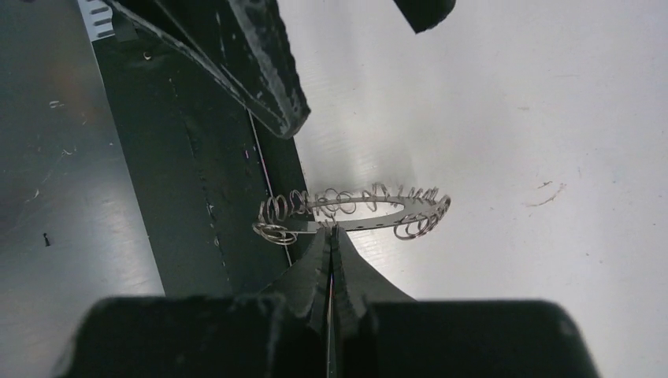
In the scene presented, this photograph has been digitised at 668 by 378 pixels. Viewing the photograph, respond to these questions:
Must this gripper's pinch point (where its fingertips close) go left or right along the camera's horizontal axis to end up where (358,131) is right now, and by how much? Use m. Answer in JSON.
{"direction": "right", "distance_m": 0.025}

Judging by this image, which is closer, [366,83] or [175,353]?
[175,353]

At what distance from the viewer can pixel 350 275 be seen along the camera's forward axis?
0.09 meters

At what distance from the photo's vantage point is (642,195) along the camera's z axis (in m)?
0.34

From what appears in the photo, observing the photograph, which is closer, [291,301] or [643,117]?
[291,301]

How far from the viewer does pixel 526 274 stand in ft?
1.15

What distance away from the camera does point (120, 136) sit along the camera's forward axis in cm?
33.0

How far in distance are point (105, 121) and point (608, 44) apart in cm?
49.9

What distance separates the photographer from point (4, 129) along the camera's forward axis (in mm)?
328

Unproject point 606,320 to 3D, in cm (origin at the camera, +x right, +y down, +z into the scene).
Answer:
(28.8, 13.6, 35.8)

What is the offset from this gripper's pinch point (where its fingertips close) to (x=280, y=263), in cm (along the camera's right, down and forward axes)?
(-5.3, 5.5, 19.5)

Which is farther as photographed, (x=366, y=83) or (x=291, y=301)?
(x=366, y=83)

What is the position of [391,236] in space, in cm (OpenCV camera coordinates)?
(5.7, 4.5, 34.4)

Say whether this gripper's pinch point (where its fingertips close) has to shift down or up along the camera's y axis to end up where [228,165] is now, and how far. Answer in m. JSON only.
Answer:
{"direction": "up", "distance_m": 0.044}

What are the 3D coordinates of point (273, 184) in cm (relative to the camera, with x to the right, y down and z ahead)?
(-6.1, -0.7, 33.9)

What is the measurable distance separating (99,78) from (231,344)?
1.271ft

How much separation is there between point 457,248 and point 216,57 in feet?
1.05

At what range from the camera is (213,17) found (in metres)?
0.07

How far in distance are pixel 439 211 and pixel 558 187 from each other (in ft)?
0.41

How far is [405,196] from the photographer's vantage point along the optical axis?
33.9 centimetres

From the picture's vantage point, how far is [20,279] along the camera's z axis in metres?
0.34

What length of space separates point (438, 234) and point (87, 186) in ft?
1.16

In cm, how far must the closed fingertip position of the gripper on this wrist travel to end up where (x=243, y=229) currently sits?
21.2

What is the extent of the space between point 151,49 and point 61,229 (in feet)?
0.66

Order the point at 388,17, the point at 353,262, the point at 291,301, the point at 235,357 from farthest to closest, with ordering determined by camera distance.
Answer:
the point at 388,17 → the point at 353,262 → the point at 291,301 → the point at 235,357

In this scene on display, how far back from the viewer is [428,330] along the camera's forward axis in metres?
0.03

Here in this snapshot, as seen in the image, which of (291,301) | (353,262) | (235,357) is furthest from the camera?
(353,262)
